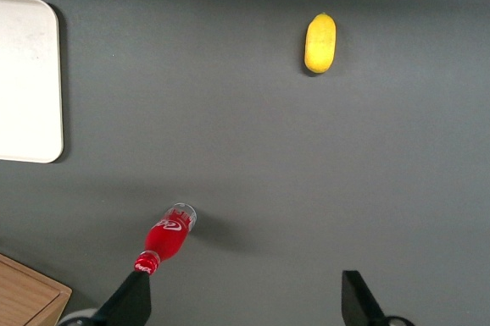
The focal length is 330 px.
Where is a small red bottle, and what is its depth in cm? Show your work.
Location: (165, 239)
Edges: (150, 230), (179, 247)
Size in pixels = sqrt((179 - 150)^2 + (247 - 230)^2) = 34 px
Physical size: about 5.0 cm
Depth = focal length * physical size / size in pixels = 330 * 5.0 / 34 = 48.5 cm
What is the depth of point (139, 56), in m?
0.54
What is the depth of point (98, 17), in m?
0.53
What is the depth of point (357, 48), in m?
0.54
